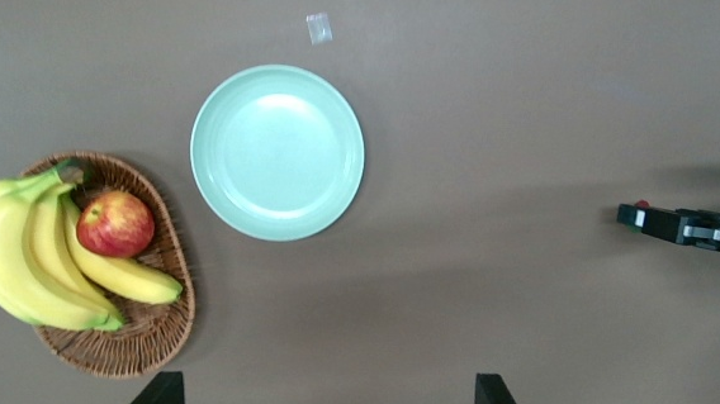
In this photo, the way the mint-green plate at (275,145) must go, left or right, to reach the wicker basket at (154,332) is left.
Horizontal move in the image needed to bring the small pale scrap at (321,33) to the wicker basket at (154,332): left.
Toward the mint-green plate at (275,145), the wicker basket at (154,332) must move in the image in this vertical direction: up.
In this shot, the vertical image direction of the small pale scrap at (321,33) with respect to the mint-green plate at (275,145) is up.
